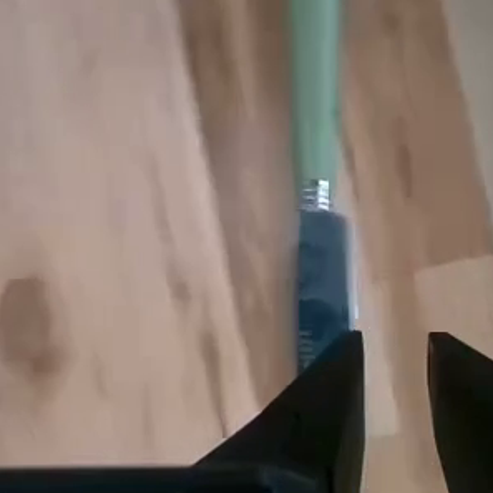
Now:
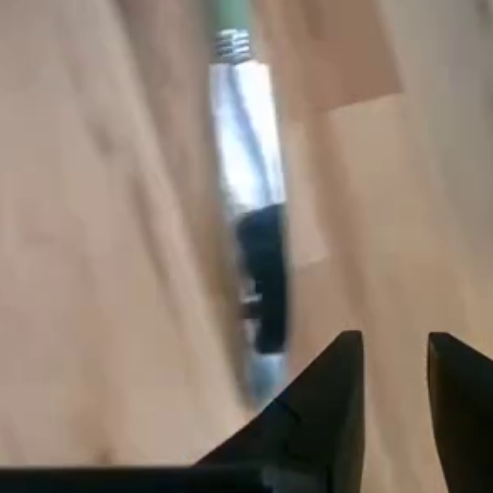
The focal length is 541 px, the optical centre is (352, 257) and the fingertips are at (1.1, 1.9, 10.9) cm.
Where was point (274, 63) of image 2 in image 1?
[361, 225]
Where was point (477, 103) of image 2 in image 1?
out of view
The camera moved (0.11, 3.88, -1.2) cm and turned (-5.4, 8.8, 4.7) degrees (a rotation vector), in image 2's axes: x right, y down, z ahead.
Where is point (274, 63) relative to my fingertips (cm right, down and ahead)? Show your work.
Same point in image 1: (361, 225)
Lens distortion: small
Corrected for the turn = (361, 225) rotated by (5.4, -8.8, -4.7) degrees = (272, 176)
Disparity in y = 176 − 63 = 113 px
Pixels from centre = 176 − 257 = -81 px
Depth = (focal length × move down − pixels from centre × move ahead) ÷ disparity = (541 × 3.88 − (-81) × (-1.2)) ÷ 113 = (2099.08 − 97.2) ÷ 113 = 2001.88 ÷ 113 = 17.7 cm
Right of the camera = (x − centre x) × depth ÷ focal length = (274 − 352) × 17.7 ÷ 541 = -2.6 cm
Down from the camera = (y − centre y) × depth ÷ focal length = (63 − 257) × 17.7 ÷ 541 = -6.3 cm
From the fingertips = (right, down, depth) − fingertips = (-2.6, -6.3, 17.7) − (1.1, 1.9, 10.9) = (-3.7, -8.2, 6.8) cm
Between the fingers? no
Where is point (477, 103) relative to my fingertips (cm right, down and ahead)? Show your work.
Same point in image 1: out of view, so can't triangulate
Depth by eye ≈ 20.2 cm
Right of the camera = (x − centre x) × depth ÷ focal length = (477 − 352) × 20.2 ÷ 541 = 4.7 cm
Down from the camera = (y − centre y) × depth ÷ focal length = (103 − 257) × 20.2 ÷ 541 = -5.8 cm
From the fingertips = (right, down, depth) − fingertips = (4.7, -5.8, 20.2) − (1.1, 1.9, 10.9) = (3.6, -7.7, 9.3) cm
Between the fingers? no
